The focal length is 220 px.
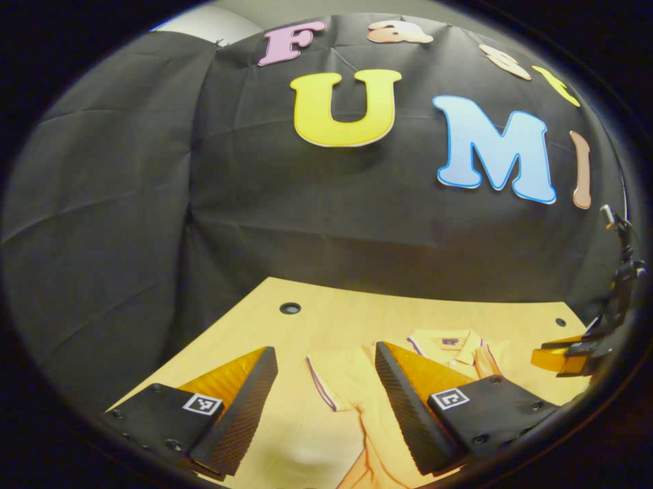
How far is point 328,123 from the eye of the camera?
0.587 meters

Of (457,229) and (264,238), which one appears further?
(264,238)

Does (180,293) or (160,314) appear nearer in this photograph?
(160,314)

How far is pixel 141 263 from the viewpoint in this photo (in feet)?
1.997

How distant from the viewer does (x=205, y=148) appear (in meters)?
0.735

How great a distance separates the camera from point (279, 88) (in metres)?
0.628

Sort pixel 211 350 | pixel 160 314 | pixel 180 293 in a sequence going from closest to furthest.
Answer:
pixel 211 350
pixel 160 314
pixel 180 293

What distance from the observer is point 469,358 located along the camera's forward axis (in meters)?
0.332

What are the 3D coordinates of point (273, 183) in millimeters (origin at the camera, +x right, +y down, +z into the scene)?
(-170, -224, 657)

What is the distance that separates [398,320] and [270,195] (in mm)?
566

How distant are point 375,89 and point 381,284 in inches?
28.45

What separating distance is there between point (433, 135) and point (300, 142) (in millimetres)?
404

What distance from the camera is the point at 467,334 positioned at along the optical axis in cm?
41.6

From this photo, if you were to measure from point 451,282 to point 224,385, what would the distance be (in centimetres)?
65.9

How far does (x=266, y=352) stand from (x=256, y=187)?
65.6cm

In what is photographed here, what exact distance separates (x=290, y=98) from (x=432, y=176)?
58.4 cm

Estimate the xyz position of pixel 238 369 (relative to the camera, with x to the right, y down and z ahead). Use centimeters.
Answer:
(-5.2, 8.3, 10.1)

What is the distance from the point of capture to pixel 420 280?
1.972 feet

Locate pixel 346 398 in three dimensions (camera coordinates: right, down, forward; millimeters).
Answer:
(35, 285, 270)

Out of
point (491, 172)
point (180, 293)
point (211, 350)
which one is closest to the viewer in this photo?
point (211, 350)

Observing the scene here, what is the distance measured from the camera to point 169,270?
2.416 feet

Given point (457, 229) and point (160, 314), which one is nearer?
point (457, 229)

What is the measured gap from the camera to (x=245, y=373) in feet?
0.318
